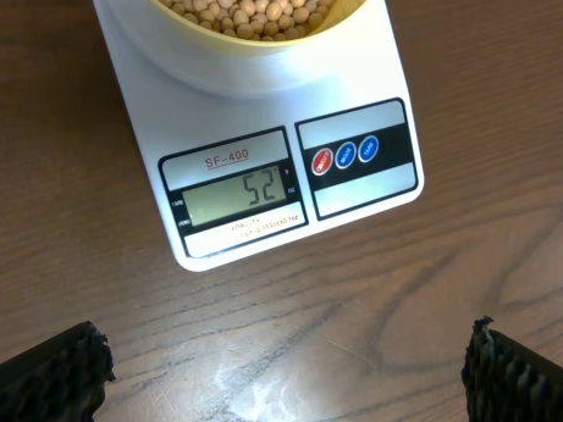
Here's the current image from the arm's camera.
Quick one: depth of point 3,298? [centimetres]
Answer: 19.9
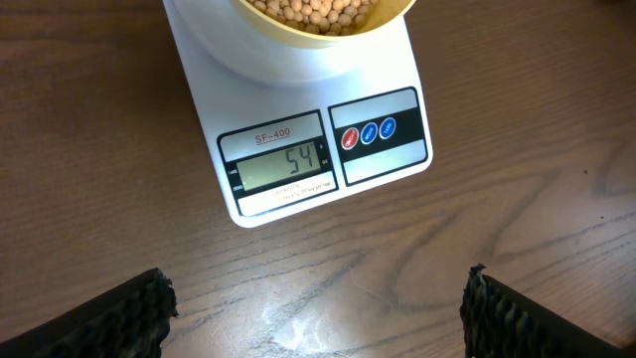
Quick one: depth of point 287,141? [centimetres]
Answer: 20.7
